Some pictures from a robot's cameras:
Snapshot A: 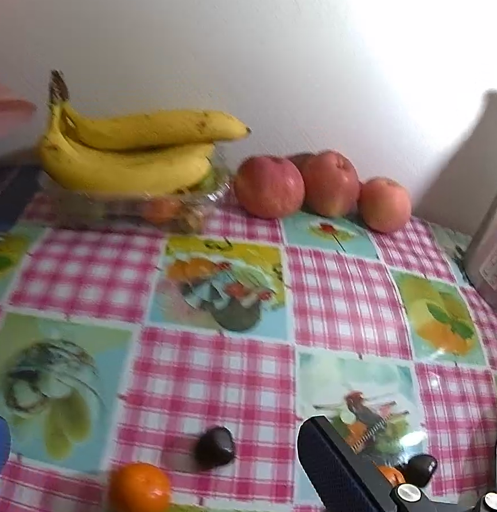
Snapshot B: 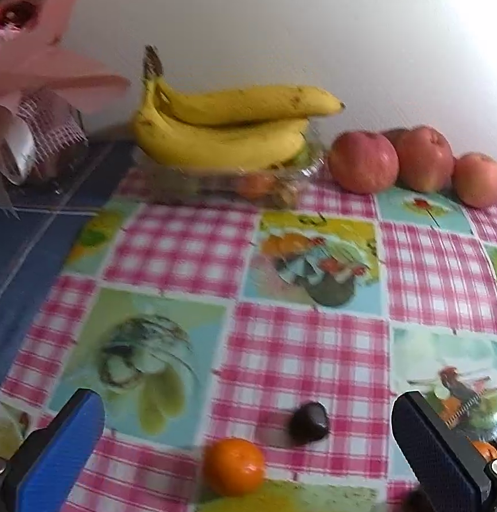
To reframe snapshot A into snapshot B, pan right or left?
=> Left.
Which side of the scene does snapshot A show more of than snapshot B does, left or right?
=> Right.
